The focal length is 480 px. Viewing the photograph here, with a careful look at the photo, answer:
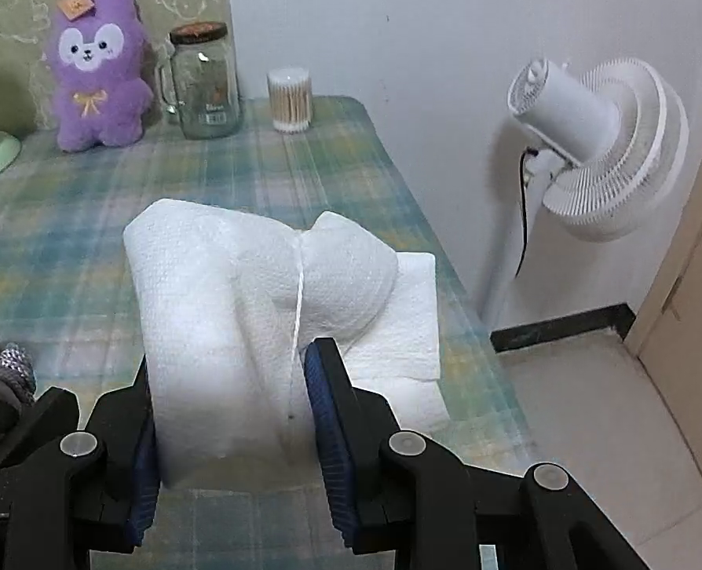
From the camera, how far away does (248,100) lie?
2.220 ft

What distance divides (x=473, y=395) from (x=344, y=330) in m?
0.215

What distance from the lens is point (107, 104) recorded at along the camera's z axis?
52.5 cm

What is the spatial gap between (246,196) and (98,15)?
337 mm

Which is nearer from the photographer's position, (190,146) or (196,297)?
(196,297)

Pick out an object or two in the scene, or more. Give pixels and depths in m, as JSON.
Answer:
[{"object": "white floor fan", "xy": [599, 154], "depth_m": 0.624}]

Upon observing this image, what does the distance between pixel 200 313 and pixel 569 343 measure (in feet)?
4.625

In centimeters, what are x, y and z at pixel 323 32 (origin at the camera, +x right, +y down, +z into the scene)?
(-2.7, -36.3, 63.5)

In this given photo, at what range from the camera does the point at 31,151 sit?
0.562m

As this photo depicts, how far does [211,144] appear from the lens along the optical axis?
56.9cm

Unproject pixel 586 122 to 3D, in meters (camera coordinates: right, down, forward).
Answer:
(0.344, -0.211, 0.599)

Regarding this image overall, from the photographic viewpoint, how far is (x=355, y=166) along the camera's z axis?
531mm

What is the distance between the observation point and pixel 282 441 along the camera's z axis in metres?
0.094

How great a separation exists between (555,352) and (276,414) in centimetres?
135.3

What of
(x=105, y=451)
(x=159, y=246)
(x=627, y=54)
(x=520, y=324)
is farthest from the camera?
(x=520, y=324)

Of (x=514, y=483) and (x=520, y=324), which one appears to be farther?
(x=520, y=324)

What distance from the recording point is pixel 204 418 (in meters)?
0.084

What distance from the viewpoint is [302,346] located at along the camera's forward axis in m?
0.112
